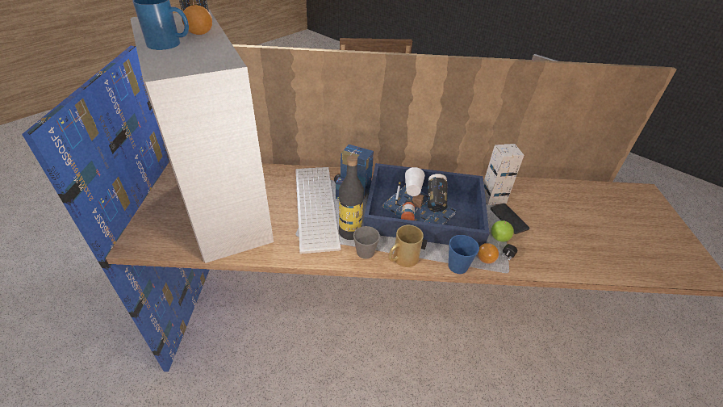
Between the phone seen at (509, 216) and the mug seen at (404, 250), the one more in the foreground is the mug.
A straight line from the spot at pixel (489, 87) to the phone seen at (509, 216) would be 0.6 metres long.
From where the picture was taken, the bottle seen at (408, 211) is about 1.3 metres away.
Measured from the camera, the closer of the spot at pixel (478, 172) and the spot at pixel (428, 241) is the spot at pixel (428, 241).
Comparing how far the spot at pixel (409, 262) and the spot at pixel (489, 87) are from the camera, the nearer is the spot at pixel (409, 262).
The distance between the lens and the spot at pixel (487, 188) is 1.5 metres.
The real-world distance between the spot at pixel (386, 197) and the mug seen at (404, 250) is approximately 0.3 metres.
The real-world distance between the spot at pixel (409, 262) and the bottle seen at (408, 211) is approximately 0.2 metres.
